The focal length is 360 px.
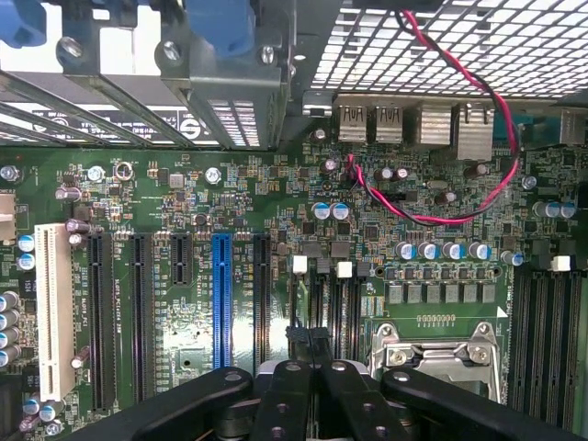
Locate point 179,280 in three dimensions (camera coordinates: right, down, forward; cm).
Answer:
(-5.7, 2.8, 18.1)

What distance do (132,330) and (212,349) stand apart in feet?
0.139

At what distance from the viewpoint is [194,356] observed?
19.2cm

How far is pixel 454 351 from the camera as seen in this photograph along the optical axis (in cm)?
19.7

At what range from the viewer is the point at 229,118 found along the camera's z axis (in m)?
0.115

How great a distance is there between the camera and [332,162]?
0.179 meters

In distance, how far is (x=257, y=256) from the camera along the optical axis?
186mm

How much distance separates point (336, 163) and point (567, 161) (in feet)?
0.428

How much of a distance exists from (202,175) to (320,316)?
0.097 metres

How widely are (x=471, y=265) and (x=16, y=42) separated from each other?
0.209 meters

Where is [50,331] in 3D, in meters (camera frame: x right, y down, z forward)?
(-0.118, 0.052, 0.175)

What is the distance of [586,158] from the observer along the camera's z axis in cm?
20.1

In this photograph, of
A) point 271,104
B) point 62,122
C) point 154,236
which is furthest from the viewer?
point 154,236

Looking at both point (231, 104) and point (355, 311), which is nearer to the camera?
point (231, 104)

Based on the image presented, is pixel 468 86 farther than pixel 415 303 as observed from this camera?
No

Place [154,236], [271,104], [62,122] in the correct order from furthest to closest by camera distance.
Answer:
1. [154,236]
2. [62,122]
3. [271,104]

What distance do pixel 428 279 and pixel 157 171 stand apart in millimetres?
155

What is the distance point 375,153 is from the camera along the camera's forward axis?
192mm

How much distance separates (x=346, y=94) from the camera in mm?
154

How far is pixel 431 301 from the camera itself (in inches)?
7.62

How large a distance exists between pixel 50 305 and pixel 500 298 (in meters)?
0.236

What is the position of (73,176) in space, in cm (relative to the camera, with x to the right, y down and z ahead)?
(-11.1, -2.4, 18.2)

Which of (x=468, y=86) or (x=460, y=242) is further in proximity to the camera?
(x=460, y=242)
